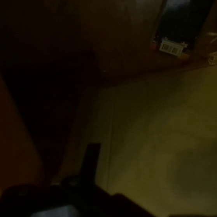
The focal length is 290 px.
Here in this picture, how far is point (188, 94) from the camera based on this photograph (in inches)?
25.76

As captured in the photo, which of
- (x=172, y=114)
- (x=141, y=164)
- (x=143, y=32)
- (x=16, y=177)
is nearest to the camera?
(x=16, y=177)

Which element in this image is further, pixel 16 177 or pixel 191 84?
pixel 191 84

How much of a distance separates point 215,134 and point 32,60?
530mm

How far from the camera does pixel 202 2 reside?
68.2cm

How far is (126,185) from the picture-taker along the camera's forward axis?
0.464 meters

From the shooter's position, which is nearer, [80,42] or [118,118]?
[118,118]

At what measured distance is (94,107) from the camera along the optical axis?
720 mm

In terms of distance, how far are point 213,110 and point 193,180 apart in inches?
7.77

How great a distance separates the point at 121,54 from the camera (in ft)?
2.553

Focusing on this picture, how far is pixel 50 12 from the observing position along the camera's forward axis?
736mm

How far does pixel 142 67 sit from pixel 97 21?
171 millimetres

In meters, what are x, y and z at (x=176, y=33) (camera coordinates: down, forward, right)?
(-0.190, 0.724, 0.175)

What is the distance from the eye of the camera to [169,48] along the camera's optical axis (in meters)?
0.745

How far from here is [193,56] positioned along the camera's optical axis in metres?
0.756

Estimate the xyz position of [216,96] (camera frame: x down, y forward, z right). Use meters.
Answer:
(-0.026, 0.618, 0.238)

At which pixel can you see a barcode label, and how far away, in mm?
(172,47), 743 mm

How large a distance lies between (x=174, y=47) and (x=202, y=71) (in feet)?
0.318
